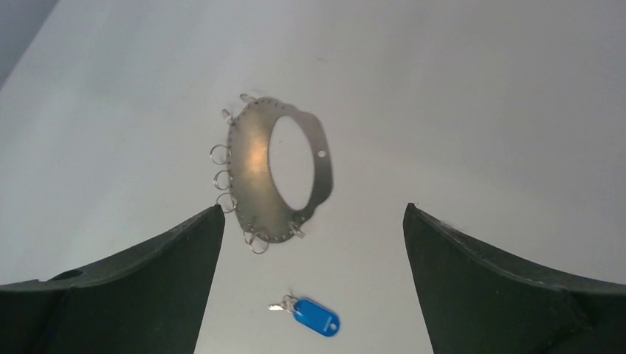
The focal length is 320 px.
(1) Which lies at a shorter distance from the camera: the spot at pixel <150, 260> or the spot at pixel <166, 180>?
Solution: the spot at pixel <150, 260>
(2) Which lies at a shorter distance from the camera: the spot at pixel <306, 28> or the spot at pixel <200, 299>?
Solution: the spot at pixel <200, 299>
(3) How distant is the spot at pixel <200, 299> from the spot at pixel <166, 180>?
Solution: 299mm
